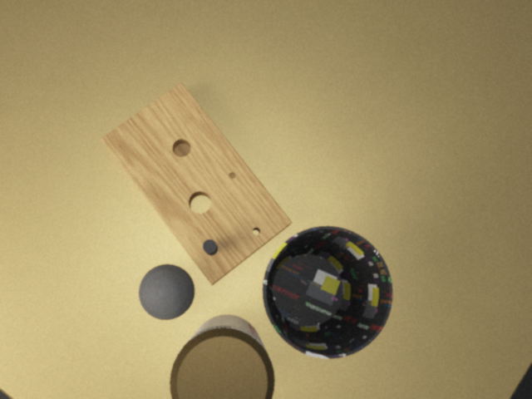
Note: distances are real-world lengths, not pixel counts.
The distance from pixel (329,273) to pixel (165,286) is 12 cm.
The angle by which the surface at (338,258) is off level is 80°.
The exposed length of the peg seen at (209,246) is 3 cm.
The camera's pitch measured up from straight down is 10°.
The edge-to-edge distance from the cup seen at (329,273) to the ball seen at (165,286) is 5 cm.
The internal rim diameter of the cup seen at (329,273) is 7 cm.
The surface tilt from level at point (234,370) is 0°.
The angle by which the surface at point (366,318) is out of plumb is 5°.
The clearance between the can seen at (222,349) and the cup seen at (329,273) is 1 cm.
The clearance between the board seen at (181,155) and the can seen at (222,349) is 2 cm.
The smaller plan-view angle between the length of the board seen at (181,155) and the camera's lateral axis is 52°.
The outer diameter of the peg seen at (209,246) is 1 cm.
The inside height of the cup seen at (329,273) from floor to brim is 9 cm.
